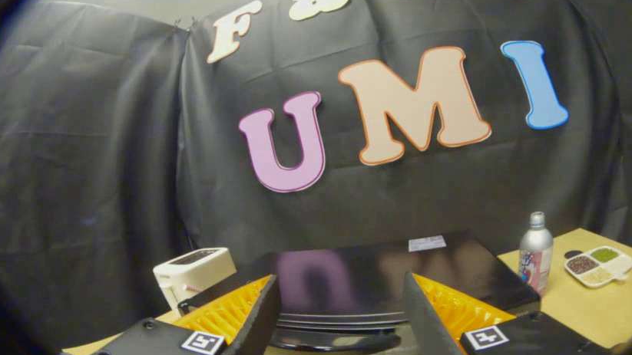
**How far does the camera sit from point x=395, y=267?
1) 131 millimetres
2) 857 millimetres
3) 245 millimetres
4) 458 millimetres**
3

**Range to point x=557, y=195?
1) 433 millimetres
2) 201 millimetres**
1

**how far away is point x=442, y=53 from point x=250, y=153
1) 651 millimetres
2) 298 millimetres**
1

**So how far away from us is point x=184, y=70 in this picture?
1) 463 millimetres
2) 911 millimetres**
2

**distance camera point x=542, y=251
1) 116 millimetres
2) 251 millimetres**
2

